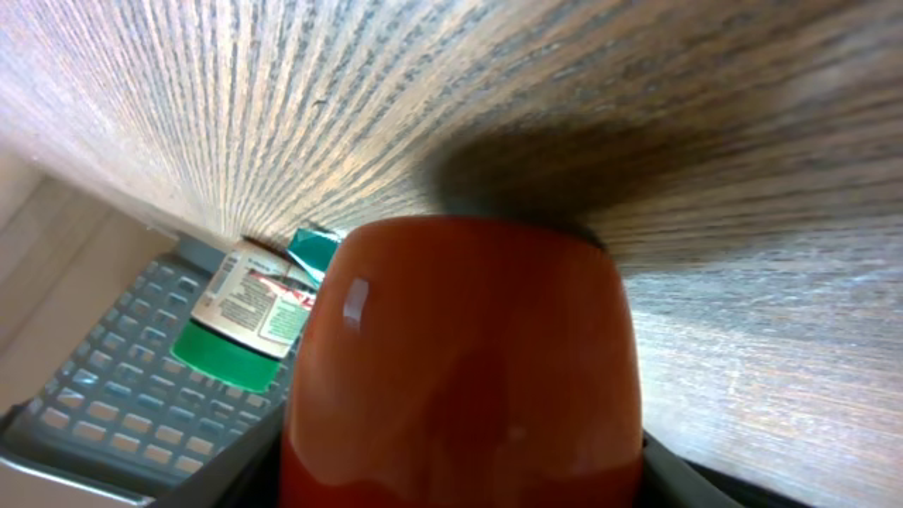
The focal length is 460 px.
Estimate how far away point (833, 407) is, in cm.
10.3
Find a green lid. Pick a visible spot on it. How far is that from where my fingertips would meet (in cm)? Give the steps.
Where the fingertips would meet: at (446, 421), depth: about 9.5 cm
Green lid: at (246, 369), depth: about 28.1 cm
Ahead = object depth - fingertip depth = 28.1 - 9.5 = 18.6 cm
Right of the fingertips: about -12.4 cm
Down from the fingertips: about 3.7 cm
Distance = sqrt(ahead^2 + right^2 + down^2) = sqrt(18.6^2 + (-12.4)^2 + 3.7^2) = 22.7 cm
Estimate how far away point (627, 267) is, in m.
0.084
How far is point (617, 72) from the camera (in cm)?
4.5
